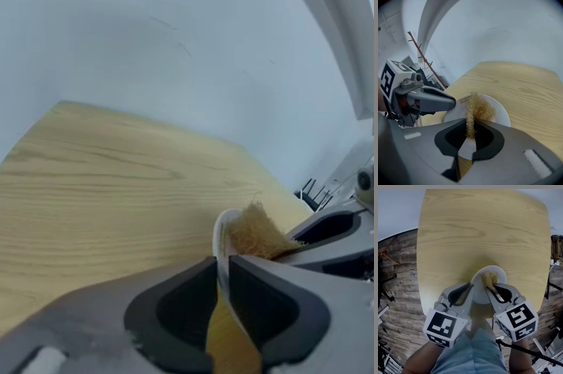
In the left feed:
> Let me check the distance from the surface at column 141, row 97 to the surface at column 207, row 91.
They're about 7.1 inches apart.
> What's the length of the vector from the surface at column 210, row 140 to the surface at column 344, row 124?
Estimated: 43.4 inches.
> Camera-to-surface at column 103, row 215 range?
Roughly 6.5 inches from the viewpoint.
